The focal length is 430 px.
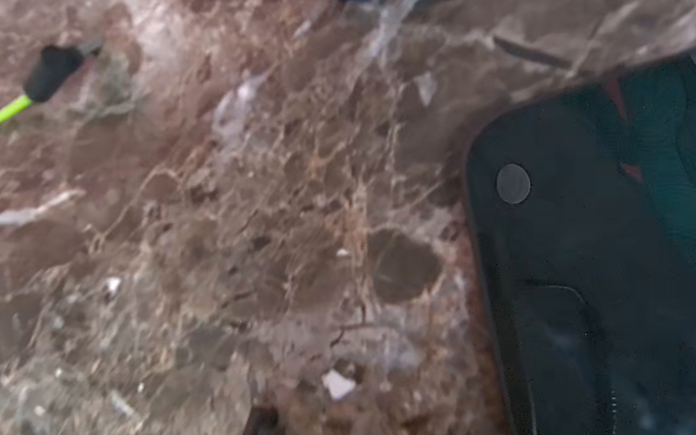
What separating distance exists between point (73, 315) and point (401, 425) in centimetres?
9.7

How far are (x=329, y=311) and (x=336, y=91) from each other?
0.049 meters

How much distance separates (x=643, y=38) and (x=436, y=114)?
0.041 meters

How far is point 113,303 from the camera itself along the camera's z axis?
0.380ft

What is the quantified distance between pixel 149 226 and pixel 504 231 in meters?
0.090

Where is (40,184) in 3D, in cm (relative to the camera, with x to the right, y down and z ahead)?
(-9.1, -0.9, 12.5)

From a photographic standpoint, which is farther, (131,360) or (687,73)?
(131,360)

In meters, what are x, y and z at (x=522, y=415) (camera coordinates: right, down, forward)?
(0.036, 0.038, 0.086)

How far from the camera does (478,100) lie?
0.100 metres

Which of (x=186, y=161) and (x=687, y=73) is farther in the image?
(x=186, y=161)

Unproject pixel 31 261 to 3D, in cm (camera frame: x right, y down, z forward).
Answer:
(-9.5, 1.2, 12.4)

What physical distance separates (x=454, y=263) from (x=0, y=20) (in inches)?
5.81

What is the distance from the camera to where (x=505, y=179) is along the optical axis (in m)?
0.090

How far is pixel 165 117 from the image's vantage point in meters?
0.117

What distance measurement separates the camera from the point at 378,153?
10.4cm

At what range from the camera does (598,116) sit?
88 millimetres

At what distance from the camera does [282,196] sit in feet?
0.354

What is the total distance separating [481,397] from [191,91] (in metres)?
0.100

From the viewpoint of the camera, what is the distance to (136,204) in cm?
11.7

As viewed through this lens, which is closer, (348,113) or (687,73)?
(687,73)

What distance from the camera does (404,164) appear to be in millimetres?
102
